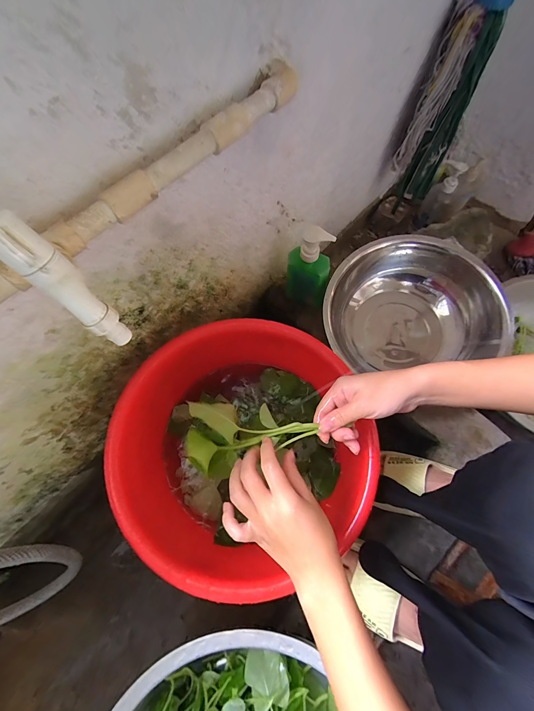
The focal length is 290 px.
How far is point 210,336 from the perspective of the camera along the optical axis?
0.444 metres

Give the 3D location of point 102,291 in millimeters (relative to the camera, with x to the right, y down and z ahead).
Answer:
(-196, -77, 342)

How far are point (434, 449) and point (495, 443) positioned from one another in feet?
0.383

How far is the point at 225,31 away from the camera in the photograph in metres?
0.254

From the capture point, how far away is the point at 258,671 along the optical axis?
1.355 feet

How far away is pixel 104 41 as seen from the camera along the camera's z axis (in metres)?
0.201

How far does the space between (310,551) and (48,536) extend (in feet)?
2.272

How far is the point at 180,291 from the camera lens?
0.454 meters

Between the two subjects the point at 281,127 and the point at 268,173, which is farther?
the point at 268,173

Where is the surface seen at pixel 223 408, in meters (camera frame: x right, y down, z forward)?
(-0.052, 0.064, 0.346)

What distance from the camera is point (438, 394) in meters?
0.295

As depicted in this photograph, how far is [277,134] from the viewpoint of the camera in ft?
1.165

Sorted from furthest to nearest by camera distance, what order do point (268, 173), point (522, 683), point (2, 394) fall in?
1. point (268, 173)
2. point (2, 394)
3. point (522, 683)

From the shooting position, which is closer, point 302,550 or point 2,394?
point 302,550

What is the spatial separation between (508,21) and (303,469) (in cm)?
76.1

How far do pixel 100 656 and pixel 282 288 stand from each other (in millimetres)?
886

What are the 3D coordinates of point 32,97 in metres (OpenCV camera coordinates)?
(-0.158, -0.174, 0.193)

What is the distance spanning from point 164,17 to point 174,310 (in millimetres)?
326

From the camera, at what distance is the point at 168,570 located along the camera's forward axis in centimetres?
33.4

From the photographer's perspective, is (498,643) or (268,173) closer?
(498,643)

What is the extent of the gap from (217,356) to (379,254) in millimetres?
414

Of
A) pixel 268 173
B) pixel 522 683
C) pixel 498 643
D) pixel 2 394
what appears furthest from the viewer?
pixel 268 173

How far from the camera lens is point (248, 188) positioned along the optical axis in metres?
0.404
